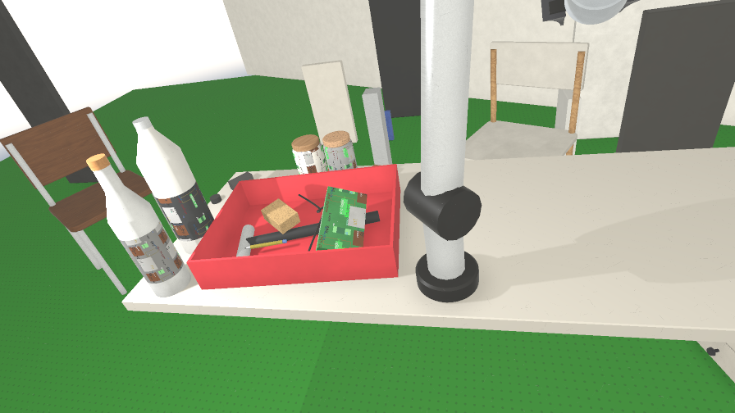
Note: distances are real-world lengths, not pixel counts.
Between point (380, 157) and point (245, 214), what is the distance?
1.501m

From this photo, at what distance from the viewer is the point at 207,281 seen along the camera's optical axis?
80.6 centimetres

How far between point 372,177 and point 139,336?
1572 mm

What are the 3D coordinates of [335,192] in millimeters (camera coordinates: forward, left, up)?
(861, 67, 29)

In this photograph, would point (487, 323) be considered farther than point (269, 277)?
No

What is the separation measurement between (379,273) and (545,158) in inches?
21.57

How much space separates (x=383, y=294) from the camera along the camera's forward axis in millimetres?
727

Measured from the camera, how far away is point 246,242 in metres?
0.882

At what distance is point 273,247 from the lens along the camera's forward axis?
2.933 feet

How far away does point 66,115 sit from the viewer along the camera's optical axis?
2101mm

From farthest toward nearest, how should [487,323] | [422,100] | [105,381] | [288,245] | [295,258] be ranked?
1. [105,381]
2. [288,245]
3. [295,258]
4. [487,323]
5. [422,100]

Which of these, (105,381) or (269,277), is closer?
(269,277)

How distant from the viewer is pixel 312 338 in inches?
67.53

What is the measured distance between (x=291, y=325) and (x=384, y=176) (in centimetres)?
108.2

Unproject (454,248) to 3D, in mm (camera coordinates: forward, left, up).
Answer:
(647, -138, -67)

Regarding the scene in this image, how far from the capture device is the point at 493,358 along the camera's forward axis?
1500mm

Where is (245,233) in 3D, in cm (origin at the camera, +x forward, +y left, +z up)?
(90.7, 27.2, -6.1)

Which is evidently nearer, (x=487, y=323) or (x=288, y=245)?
(x=487, y=323)

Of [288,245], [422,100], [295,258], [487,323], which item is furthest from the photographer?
[288,245]

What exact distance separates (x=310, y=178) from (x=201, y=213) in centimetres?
26.2

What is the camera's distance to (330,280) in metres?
0.777

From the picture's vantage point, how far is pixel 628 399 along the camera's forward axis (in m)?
1.303

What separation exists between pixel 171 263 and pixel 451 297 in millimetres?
541
